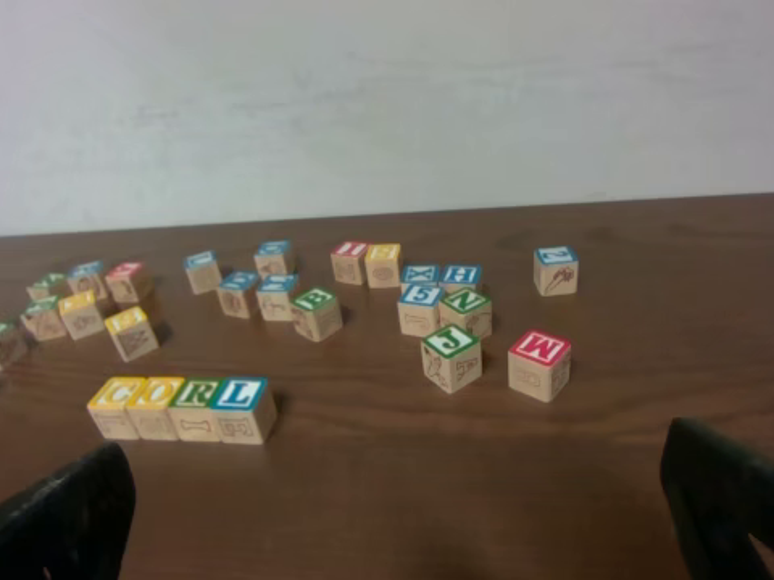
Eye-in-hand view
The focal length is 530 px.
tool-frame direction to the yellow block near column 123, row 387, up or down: down
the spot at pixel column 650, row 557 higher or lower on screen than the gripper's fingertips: lower
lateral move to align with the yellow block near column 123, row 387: left by 0.18 m
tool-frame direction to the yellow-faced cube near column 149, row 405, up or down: down
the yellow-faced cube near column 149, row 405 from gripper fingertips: 0.29 m
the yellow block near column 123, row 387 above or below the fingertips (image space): above
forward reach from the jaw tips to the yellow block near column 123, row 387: 0.23 m
